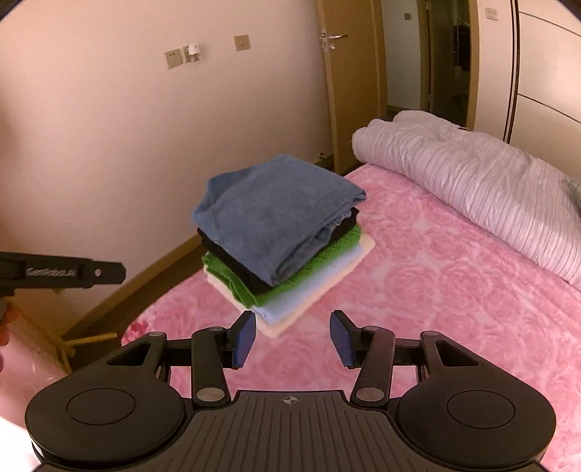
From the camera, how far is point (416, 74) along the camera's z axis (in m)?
2.416

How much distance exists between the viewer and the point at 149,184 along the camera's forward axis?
120.7 cm

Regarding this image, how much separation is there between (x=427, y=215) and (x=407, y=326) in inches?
14.82

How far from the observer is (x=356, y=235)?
562mm

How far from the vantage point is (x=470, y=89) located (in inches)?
54.30

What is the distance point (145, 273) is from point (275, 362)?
1.234 m

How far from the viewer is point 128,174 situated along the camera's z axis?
3.603 ft

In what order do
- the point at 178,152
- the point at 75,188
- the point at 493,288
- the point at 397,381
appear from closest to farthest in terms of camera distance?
the point at 397,381, the point at 493,288, the point at 75,188, the point at 178,152

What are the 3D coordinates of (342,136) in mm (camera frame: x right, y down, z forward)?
(362, -810, 1760)

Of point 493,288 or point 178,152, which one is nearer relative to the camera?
point 493,288

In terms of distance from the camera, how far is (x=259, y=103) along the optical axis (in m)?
1.415

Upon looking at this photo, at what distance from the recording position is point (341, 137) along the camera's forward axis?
1.752 m

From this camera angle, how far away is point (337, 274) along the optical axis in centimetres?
57.0

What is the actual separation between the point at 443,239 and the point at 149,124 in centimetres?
128.9

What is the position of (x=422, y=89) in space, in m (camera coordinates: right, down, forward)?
(1.553, -1.918, 2.512)

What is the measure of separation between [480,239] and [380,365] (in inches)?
29.87

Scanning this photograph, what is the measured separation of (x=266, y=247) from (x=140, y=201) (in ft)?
3.677

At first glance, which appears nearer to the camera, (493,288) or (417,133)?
(493,288)

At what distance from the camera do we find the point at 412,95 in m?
2.649

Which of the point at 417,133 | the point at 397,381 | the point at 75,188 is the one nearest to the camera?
the point at 397,381

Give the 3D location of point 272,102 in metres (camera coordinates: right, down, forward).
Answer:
(-0.114, -0.903, 1.468)

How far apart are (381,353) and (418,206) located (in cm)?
77.8

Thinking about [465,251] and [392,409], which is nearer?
[392,409]
